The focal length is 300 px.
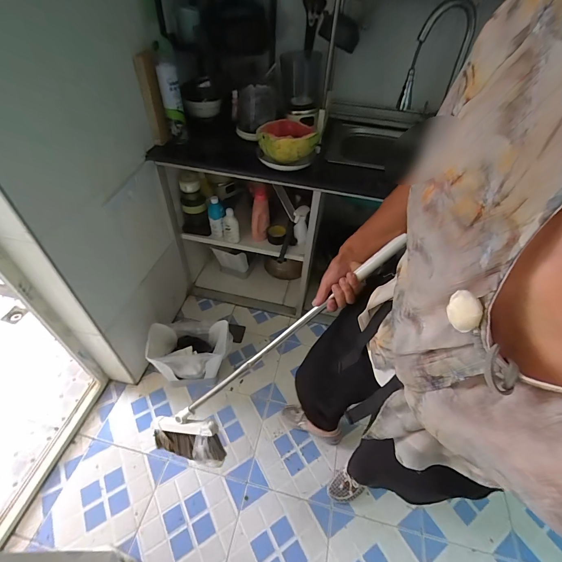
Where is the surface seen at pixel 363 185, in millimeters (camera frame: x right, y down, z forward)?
(332, -383, 1214)

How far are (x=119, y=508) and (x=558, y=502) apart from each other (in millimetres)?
1243

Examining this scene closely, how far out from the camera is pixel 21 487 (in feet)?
3.415

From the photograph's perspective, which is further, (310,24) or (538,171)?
(310,24)

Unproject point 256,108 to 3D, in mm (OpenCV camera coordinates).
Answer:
(-92, -654, 1146)

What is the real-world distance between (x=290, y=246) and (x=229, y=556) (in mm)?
1118

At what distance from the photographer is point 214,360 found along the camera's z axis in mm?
1149

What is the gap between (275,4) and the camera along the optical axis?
3.795 ft

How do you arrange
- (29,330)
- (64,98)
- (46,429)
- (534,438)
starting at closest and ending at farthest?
(534,438) < (64,98) < (46,429) < (29,330)

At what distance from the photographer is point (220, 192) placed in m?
1.541

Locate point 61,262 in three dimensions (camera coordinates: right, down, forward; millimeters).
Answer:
(-879, -76, 1208)

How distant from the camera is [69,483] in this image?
3.450 feet

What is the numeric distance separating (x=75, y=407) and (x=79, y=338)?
36.9 cm

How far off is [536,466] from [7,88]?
5.241 feet

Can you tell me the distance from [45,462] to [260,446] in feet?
2.559

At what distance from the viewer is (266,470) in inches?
43.37

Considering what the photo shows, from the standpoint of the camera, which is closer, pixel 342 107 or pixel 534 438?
pixel 534 438

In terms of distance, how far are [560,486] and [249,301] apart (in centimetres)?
147.6

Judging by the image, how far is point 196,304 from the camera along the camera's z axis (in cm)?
159.0

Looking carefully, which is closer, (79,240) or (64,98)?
(64,98)

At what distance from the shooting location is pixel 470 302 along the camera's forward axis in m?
0.227

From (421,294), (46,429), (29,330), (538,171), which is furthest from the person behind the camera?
(29,330)

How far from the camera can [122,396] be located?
1256 millimetres
